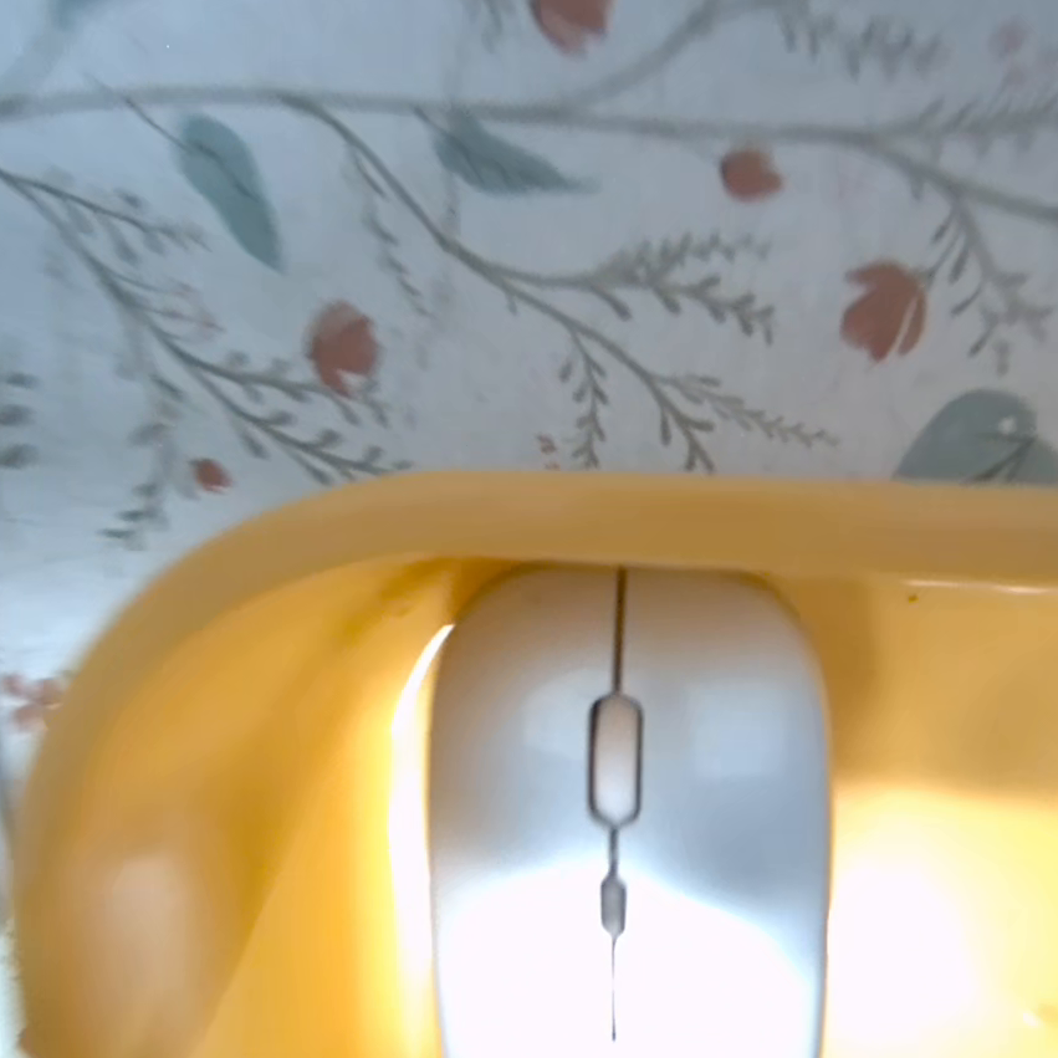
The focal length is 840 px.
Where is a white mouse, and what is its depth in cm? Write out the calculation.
Pixel: (629, 776)
Endpoints: (432, 910), (826, 910)
Apparent size = 826 - 432 = 394 px
Physical size: about 5.4 cm
Depth = focal length * physical size / apparent size = 840 * 5.4 / 394 = 11.5 cm
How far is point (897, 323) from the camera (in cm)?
11.4
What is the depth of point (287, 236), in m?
0.13
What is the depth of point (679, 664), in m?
0.11
